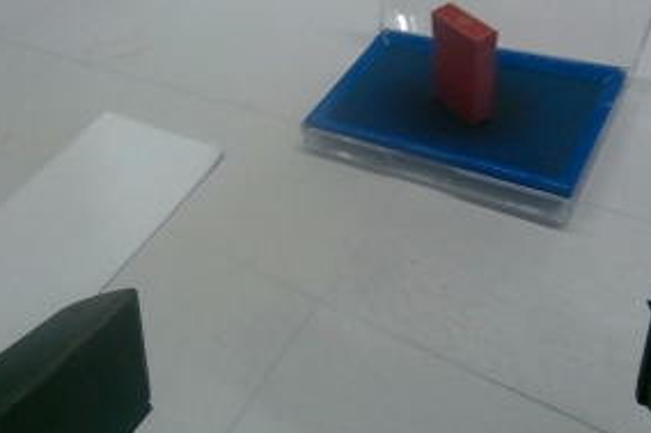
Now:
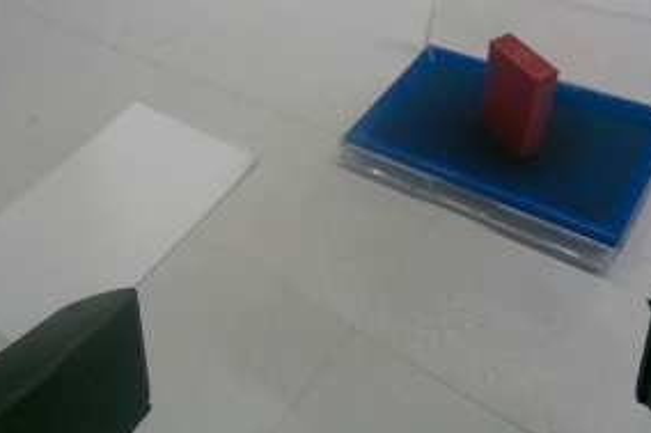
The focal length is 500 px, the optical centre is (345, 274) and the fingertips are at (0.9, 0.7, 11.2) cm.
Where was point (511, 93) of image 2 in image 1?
[456, 60]
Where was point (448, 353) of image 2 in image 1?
[414, 316]
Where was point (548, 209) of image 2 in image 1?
[506, 169]
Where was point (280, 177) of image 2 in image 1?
[246, 167]
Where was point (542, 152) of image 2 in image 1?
[495, 117]
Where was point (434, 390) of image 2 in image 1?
[402, 351]
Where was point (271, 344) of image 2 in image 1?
[242, 323]
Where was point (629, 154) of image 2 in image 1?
[578, 111]
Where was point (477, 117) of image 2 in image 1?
[432, 91]
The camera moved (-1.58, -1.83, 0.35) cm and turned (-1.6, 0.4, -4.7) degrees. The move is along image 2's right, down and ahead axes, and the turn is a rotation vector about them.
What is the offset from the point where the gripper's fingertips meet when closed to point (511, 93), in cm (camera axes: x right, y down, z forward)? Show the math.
In image 1: (456, 60)
Lens distortion: small
With the camera's turn undone = (456, 60) rotated by (1.6, -0.4, 4.7) degrees = (472, 53)
Parallax in y = 53 - 93 = -40 px
Pixels from centre = 53 - 274 = -221 px
Depth = (focal length * move down - pixels from centre * move ahead) / parallax = (500 * (-1.83) - (-221) * 0.35) / (-40) = (-915 - (-77.35)) / (-40) = -837.65 / (-40) = 20.9 cm
Right of the camera = (x - centre x) * depth / focal length = (511 - 345) * 20.9 / 500 = 6.9 cm
Down from the camera = (y - centre y) * depth / focal length = (93 - 274) * 20.9 / 500 = -7.6 cm
Offset = (right, down, depth) - fingertips = (6.9, -7.6, 20.9) - (0.9, 0.7, 11.2) = (6.0, -8.3, 9.7) cm
Would the fingertips close on that exact spot? no
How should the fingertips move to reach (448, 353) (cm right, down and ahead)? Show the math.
In image 1: (414, 316)
Lens distortion: small
With the camera's turn undone = (414, 316) rotated by (1.6, -0.4, 4.7) degrees = (407, 307)
Parallax in y = 307 - 353 = -46 px
Pixels from centre = 307 - 274 = 33 px
Depth = (focal length * move down - pixels from centre * move ahead) / parallax = (500 * (-1.83) - 33 * 0.35) / (-46) = (-915 - 11.55) / (-46) = -926.55 / (-46) = 20.1 cm
Right of the camera = (x - centre x) * depth / focal length = (448 - 345) * 20.1 / 500 = 4.1 cm
Down from the camera = (y - centre y) * depth / focal length = (353 - 274) * 20.1 / 500 = 3.2 cm
Offset = (right, down, depth) - fingertips = (4.1, 3.2, 20.1) - (0.9, 0.7, 11.2) = (3.2, 2.5, 8.9) cm
Would the fingertips close on that exact spot? no
